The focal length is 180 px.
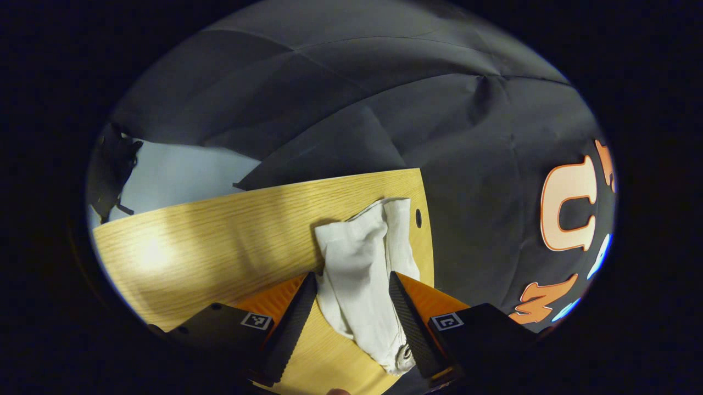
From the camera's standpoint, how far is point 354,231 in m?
0.184

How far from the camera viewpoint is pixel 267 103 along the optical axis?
35.1cm

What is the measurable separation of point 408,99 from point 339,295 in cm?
46.7

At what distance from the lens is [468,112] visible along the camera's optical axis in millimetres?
327

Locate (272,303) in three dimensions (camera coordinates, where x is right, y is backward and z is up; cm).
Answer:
(-4.6, -8.1, -6.9)

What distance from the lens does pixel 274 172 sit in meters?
0.616

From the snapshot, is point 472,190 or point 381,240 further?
point 472,190

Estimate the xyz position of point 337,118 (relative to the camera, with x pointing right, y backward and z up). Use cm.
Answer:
(-3.4, -42.7, 25.5)

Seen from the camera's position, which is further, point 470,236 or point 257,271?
point 470,236

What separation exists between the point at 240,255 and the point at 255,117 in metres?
0.481

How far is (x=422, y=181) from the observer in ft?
1.755

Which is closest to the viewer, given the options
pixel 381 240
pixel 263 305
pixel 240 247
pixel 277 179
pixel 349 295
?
pixel 263 305

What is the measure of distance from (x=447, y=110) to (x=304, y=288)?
20.03 inches

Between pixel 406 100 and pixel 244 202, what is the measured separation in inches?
17.19

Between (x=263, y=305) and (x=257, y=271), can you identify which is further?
(x=257, y=271)

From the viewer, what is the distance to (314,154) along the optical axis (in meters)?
0.538

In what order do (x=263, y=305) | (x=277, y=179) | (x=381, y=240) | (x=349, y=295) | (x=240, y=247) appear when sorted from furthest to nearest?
(x=277, y=179) → (x=381, y=240) → (x=349, y=295) → (x=240, y=247) → (x=263, y=305)

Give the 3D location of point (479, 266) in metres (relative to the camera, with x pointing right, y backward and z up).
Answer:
(0.447, -0.449, -0.255)

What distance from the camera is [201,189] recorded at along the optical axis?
0.567 metres

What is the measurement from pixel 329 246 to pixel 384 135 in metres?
0.417

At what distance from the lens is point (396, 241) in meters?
0.233

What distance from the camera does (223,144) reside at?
514mm

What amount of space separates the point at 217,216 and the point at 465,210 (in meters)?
0.581
